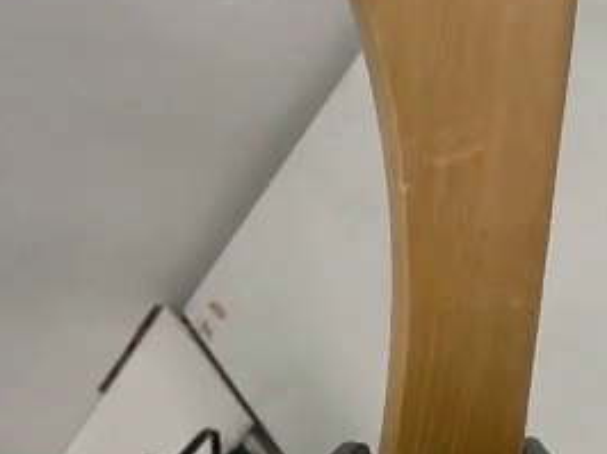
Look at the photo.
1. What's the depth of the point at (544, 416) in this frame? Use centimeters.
47.4 cm
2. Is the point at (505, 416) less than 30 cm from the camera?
Yes
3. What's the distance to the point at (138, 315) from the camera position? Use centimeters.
81.7 cm
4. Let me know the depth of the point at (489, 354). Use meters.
0.109 m
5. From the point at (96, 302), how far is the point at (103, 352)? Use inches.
2.0 in
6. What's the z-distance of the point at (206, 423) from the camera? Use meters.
0.701 m
